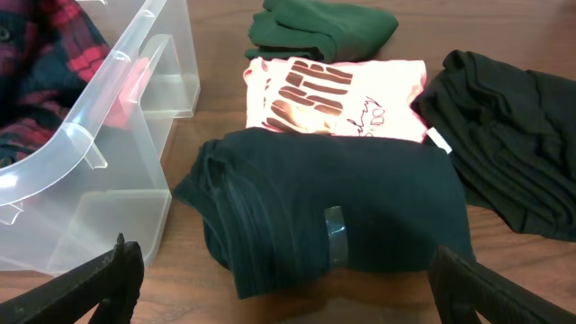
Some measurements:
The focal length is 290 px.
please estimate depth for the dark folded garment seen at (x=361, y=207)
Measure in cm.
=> About 20.0 cm.
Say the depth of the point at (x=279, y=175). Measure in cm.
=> About 21.5 cm.
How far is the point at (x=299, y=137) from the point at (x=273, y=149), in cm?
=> About 2.7 cm.
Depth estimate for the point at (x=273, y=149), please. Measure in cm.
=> About 23.2 cm.
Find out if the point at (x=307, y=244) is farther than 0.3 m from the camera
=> No.
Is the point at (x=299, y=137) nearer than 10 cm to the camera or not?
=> No.
